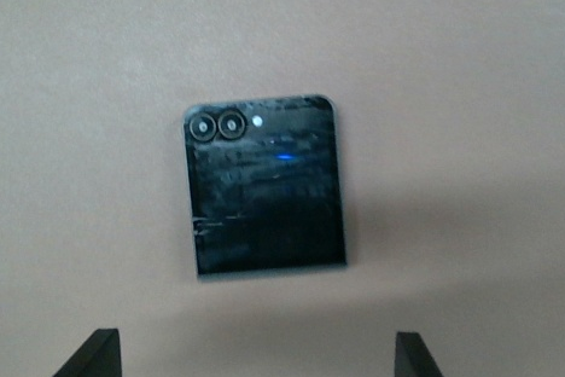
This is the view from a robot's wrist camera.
To be level with the small squarish black phone, the gripper must still advance 6 centimeters.
The gripper, to aim squarely at the small squarish black phone, must move in the image up.
